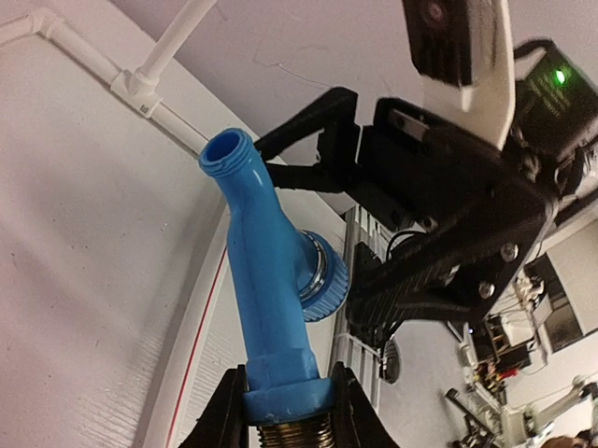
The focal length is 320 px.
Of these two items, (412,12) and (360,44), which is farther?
(360,44)

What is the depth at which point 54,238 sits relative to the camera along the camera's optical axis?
221 mm

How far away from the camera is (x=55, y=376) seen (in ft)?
0.554

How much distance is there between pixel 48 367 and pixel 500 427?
1.076 m

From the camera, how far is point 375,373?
16.80 inches

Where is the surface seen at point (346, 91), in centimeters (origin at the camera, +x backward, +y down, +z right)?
(-17.4, -7.4, 3.2)

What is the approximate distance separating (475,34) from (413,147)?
0.073 metres

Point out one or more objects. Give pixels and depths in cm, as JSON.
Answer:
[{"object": "faucet", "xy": [271, 299], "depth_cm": 8.7}]

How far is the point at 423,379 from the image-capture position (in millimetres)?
526

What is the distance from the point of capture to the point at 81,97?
0.305m

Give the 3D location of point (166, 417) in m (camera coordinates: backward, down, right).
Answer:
(-0.205, 0.158, -0.098)

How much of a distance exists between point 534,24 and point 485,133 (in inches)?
19.41

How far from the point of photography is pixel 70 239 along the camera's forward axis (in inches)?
9.15

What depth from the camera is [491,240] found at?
94mm

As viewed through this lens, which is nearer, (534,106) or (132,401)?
(534,106)

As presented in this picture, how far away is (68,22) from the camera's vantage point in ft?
1.093

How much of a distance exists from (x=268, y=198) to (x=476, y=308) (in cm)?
10.1

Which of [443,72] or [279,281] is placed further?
[443,72]
